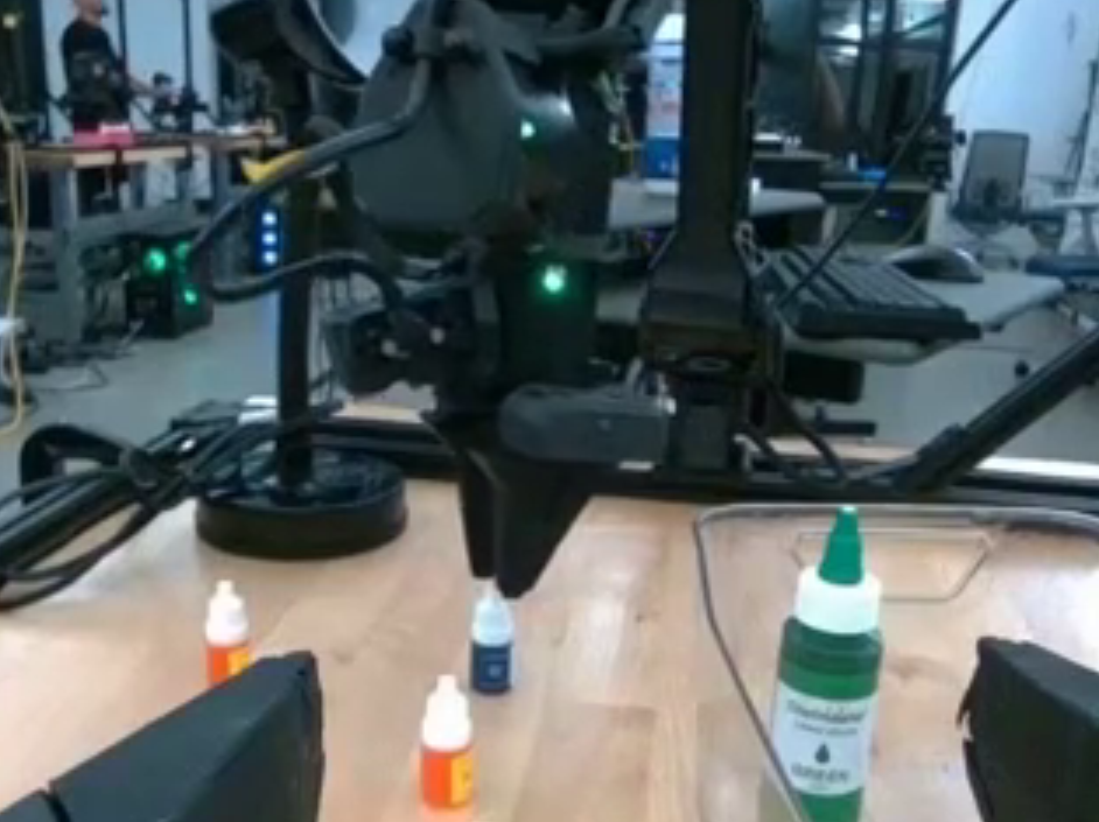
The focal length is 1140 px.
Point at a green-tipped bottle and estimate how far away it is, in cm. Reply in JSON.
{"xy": [827, 652], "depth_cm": 38.6}
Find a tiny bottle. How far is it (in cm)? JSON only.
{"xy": [446, 732], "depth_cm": 42.9}
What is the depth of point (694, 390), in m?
0.752
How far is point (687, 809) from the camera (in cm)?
43.1
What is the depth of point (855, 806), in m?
0.410
